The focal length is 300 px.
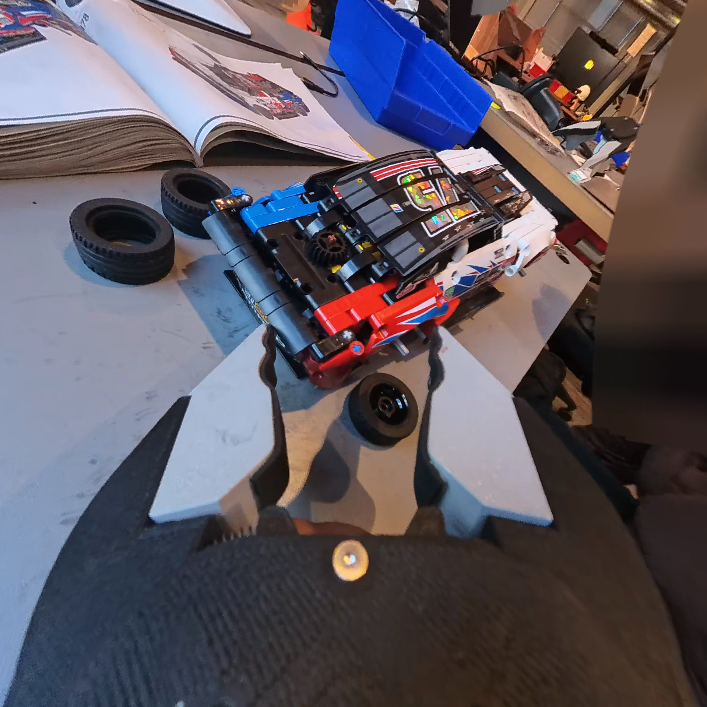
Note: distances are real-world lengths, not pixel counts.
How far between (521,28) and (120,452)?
14.571 feet

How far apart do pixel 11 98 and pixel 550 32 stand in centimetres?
781.8

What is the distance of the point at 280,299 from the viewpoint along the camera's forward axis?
0.146 meters

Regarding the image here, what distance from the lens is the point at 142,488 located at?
0.064 meters

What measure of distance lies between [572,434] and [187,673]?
45.3cm

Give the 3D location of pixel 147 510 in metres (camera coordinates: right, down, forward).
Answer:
(-0.042, 0.032, 0.061)

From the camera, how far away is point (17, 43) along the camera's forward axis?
179 millimetres

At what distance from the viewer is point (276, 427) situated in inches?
3.12

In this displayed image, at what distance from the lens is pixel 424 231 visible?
16.8 cm

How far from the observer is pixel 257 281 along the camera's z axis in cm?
14.6

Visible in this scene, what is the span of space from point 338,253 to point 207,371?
93mm

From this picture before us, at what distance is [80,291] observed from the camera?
0.148 m

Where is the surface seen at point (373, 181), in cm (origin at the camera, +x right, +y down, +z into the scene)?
(1.2, -10.2, 17.6)

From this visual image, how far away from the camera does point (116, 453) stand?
12.2 cm

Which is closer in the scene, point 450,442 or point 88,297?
point 450,442

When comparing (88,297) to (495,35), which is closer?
(88,297)

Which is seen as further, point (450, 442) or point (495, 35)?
point (495, 35)
